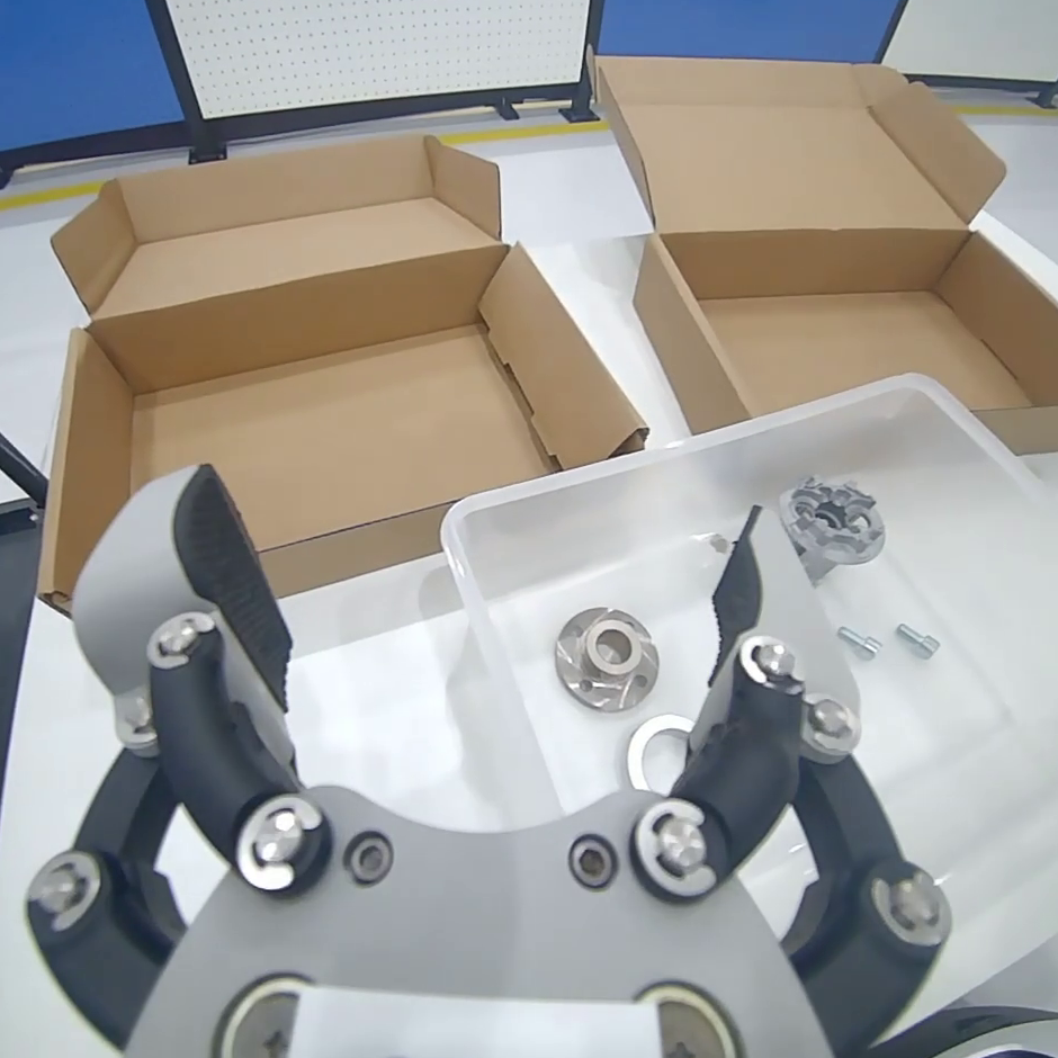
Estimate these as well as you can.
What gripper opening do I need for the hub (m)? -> 0.056
